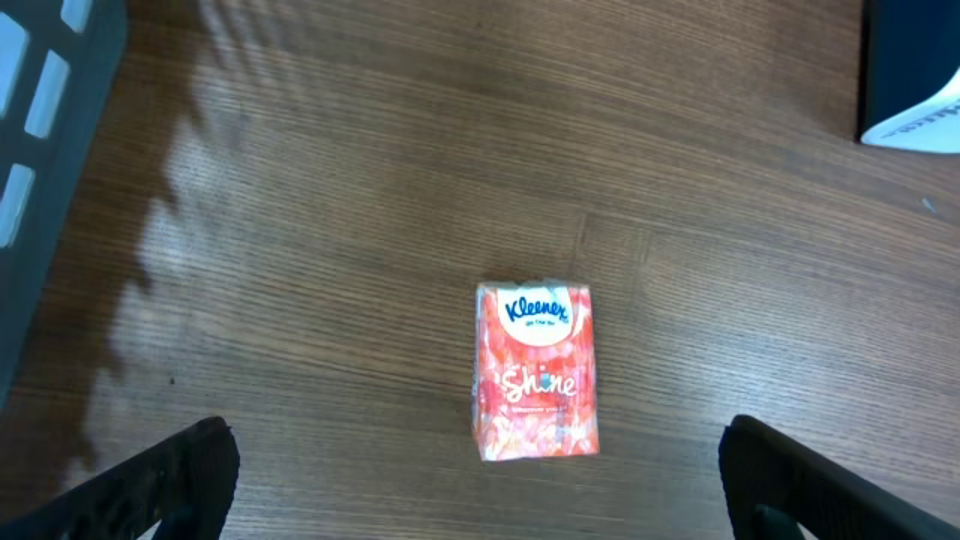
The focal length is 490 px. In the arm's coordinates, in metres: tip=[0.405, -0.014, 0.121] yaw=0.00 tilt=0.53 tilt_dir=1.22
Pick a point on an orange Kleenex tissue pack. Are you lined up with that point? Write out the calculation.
Orange Kleenex tissue pack: pixel (534, 372)
Spot straight below the gripper: (420, 353)
Error right in the picture: about 0.045 m
Error up in the picture: about -0.005 m
Picture right, in the arm's axes = (cos(yaw), sin(yaw)) = (cos(0.00), sin(0.00)) = (1.000, 0.000)
Picture up, in the arm's axes = (-sin(yaw), cos(yaw)) = (0.000, 1.000)
Move = error right * picture right + error up * picture up = 0.045 * (1.000, 0.000) + (-0.005) * (0.000, 1.000) = (0.045, -0.005) m
Target = tip + move = (0.405, -0.014) + (0.045, -0.005) = (0.450, -0.019) m
Distance to move = sqrt(0.045^2 + (-0.005)^2) = 0.045 m
Lined up (within 0.02 m)? 0.045 >= 0.02, so no
